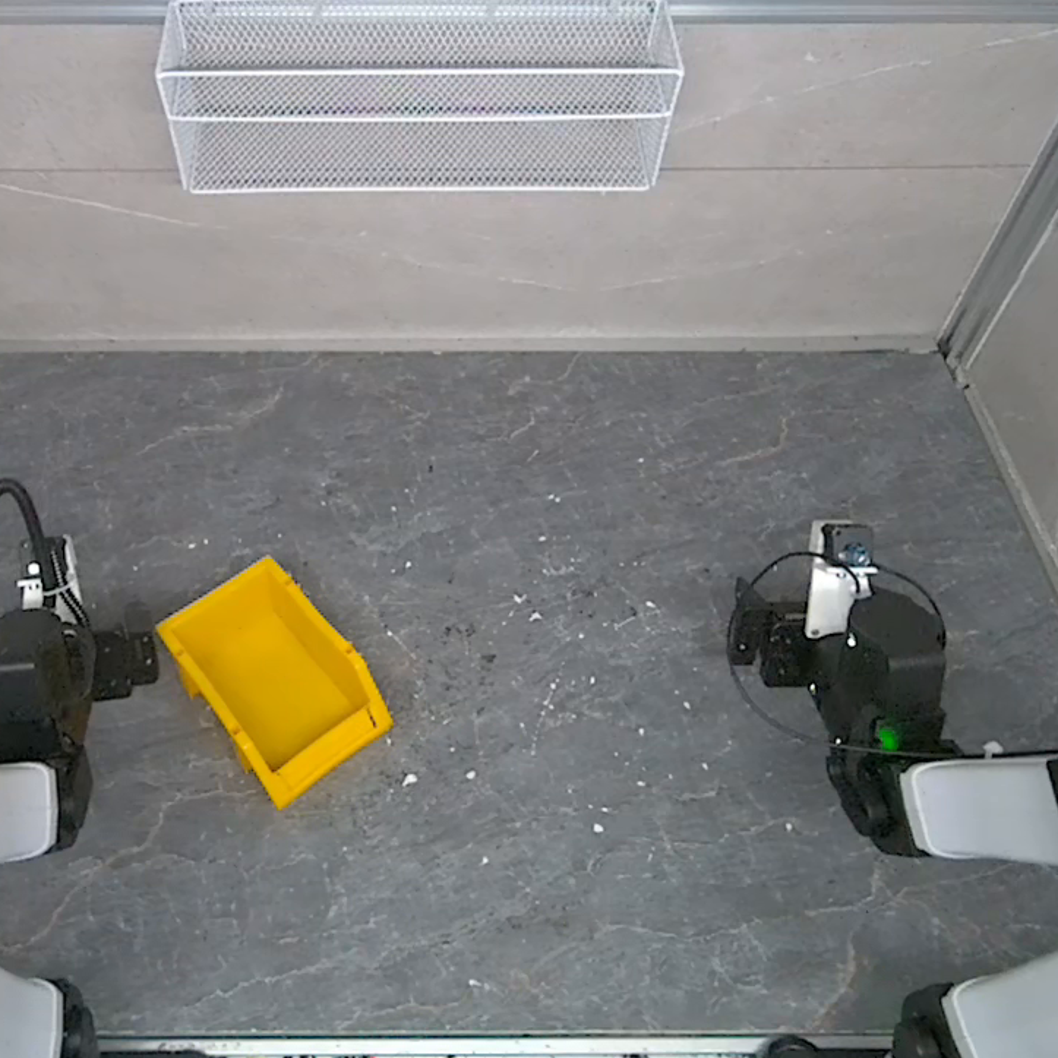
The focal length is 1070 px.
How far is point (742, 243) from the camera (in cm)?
116.6
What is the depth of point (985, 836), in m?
0.61
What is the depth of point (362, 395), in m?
1.19
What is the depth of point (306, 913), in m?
0.84
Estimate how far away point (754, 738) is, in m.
0.93
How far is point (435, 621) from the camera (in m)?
1.00
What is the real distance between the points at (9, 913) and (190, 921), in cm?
14.4
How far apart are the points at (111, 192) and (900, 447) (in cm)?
88.0
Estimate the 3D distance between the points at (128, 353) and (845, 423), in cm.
81.3
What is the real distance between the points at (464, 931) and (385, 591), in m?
0.31
